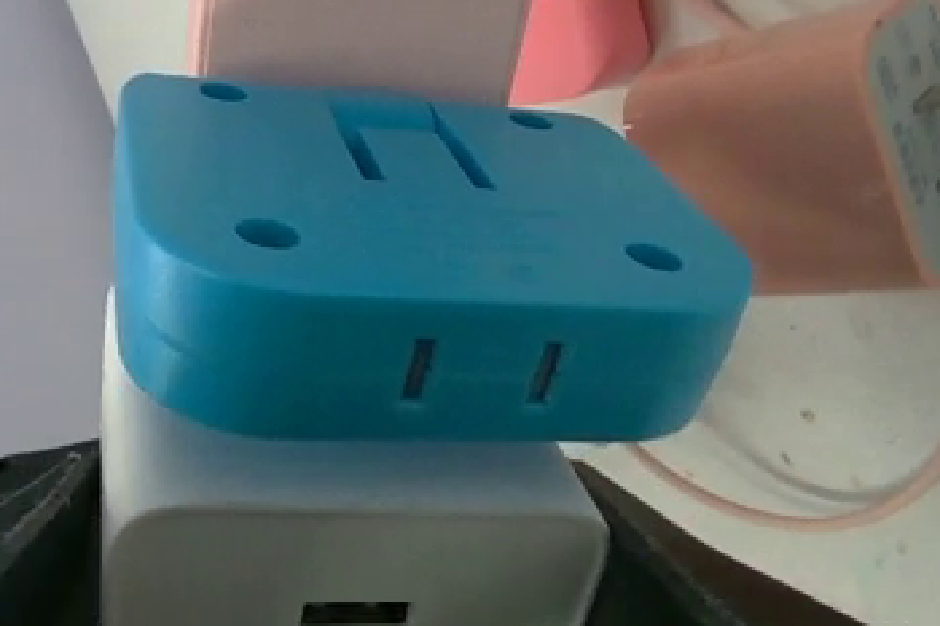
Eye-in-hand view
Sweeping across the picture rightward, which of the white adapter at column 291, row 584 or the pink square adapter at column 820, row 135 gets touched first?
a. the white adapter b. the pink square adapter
a
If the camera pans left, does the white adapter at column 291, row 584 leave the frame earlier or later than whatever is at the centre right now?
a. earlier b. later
b
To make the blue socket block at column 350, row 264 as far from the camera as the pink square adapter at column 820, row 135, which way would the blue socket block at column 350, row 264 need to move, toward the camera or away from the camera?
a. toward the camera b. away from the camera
b
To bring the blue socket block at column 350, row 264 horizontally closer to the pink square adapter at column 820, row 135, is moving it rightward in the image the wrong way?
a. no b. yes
a
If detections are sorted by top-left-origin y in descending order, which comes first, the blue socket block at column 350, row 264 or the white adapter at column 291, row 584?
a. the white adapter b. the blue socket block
a
